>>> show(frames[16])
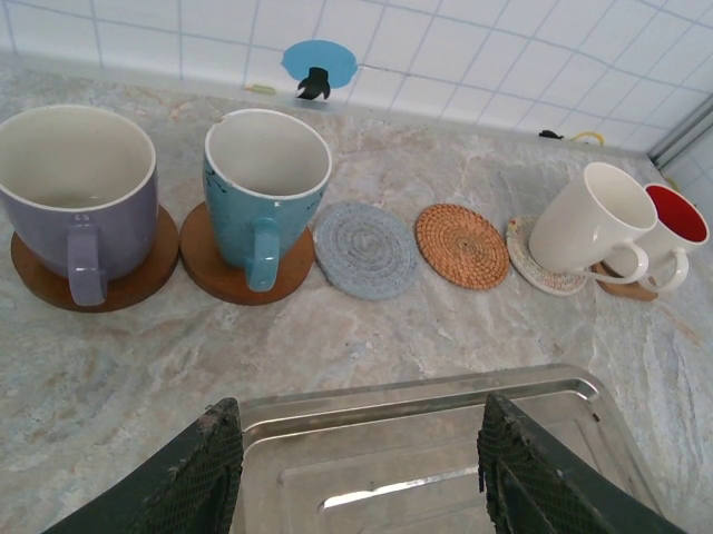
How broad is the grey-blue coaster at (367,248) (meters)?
0.100
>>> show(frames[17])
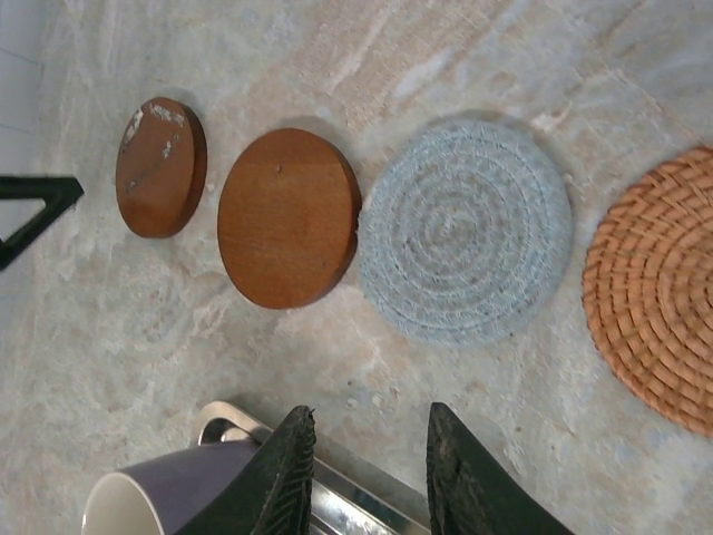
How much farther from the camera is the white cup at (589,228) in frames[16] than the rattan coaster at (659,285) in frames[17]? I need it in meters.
0.238
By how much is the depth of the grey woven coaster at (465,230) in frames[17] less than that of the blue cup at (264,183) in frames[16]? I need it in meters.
0.133
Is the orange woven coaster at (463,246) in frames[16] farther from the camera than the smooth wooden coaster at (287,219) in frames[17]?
yep
